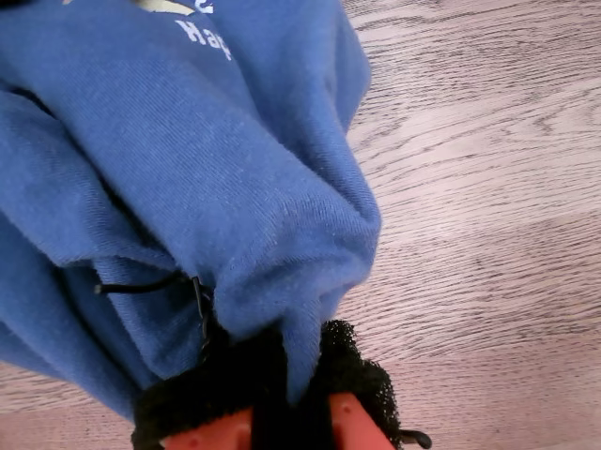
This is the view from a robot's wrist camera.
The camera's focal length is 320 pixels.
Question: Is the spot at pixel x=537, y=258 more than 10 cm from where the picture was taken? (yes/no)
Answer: Yes

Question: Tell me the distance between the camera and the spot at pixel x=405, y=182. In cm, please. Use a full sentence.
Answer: Along the camera's viewing axis, the spot at pixel x=405, y=182 is 18.3 cm out.

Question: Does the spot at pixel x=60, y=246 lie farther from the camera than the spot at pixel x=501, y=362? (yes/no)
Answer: No

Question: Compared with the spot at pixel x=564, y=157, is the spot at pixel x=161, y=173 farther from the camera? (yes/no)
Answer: No

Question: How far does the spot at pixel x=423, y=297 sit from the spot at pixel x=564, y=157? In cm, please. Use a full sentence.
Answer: The distance from the spot at pixel x=564, y=157 to the spot at pixel x=423, y=297 is 11.1 cm.

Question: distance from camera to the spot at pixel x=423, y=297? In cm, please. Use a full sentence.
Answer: In camera coordinates, the spot at pixel x=423, y=297 has a depth of 19.3 cm.

